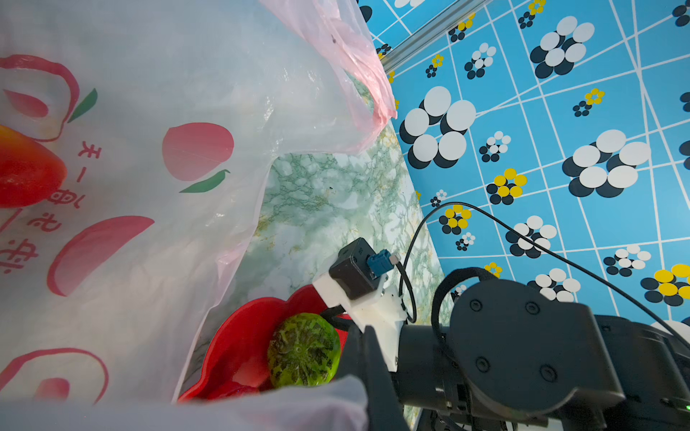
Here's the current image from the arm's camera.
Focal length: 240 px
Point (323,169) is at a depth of 42.8 cm.
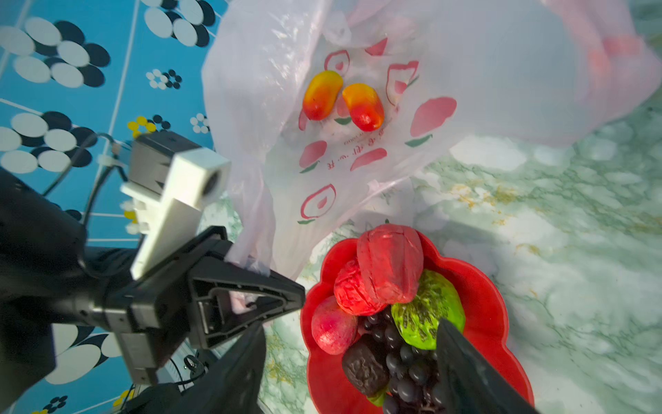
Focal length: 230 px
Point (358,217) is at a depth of 35.4 cm.
